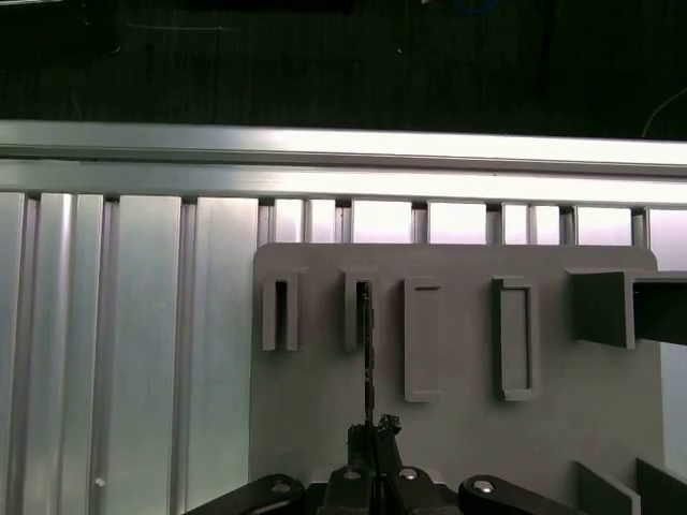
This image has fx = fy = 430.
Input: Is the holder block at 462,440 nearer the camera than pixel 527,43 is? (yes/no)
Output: Yes
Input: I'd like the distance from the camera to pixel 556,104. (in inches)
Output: About 42.6 inches
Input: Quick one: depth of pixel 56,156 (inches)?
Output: About 8.6 inches
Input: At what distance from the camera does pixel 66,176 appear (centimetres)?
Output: About 21.5 centimetres
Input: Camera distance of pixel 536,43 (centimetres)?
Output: About 108.8 centimetres
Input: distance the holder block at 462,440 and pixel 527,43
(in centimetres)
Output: About 117.3 centimetres
